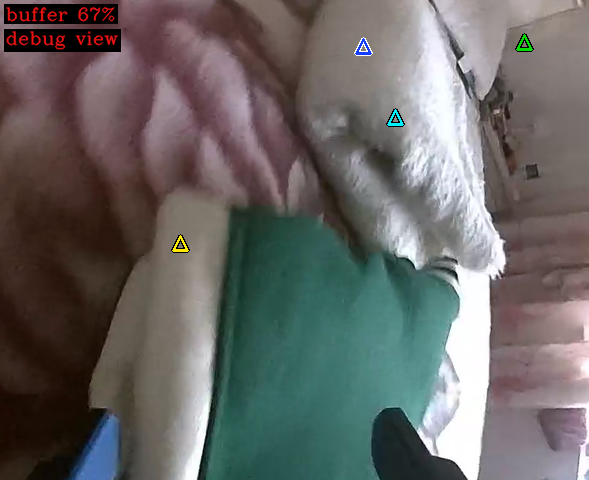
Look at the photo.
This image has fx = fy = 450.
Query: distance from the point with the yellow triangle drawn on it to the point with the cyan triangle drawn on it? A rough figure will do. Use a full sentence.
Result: Taking depth into account, the point with the yellow triangle drawn on it and the point with the cyan triangle drawn on it are 7 in apart.
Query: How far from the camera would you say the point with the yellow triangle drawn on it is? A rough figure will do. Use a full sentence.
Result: Looking through the camera, the point with the yellow triangle drawn on it is about 6 in away.
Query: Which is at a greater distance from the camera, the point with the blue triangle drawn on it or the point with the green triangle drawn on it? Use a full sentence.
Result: Checking the point with the blue triangle drawn on it against the point with the green triangle drawn on it, the farther from the camera turns out to be the point with the green triangle drawn on it.
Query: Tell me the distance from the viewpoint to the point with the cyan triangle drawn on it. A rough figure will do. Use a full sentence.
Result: In this image, the depth of the point with the cyan triangle drawn on it is roughly 11 in.
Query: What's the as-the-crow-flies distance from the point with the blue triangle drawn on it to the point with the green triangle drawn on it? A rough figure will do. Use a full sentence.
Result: The estimated distance from the point with the green triangle drawn on it to the point with the blue triangle drawn on it is 49 in.
